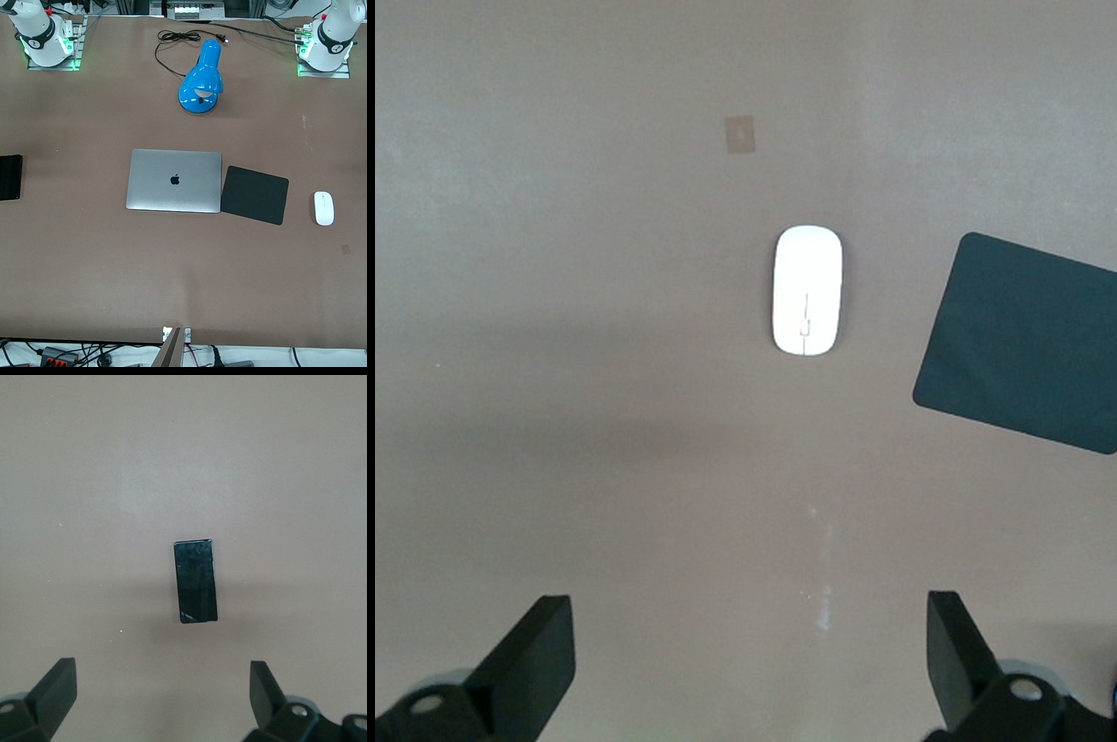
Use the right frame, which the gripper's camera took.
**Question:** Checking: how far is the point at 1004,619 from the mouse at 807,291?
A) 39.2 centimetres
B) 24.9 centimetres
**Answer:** A) 39.2 centimetres

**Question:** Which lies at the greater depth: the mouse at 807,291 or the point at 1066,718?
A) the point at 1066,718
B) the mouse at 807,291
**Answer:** B) the mouse at 807,291

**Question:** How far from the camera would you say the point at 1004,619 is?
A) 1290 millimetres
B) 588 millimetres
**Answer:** B) 588 millimetres

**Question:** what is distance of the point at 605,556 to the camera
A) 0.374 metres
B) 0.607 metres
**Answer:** B) 0.607 metres

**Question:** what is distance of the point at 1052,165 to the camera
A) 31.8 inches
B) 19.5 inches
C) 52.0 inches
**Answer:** B) 19.5 inches

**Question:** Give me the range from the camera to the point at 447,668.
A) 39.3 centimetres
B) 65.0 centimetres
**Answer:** B) 65.0 centimetres

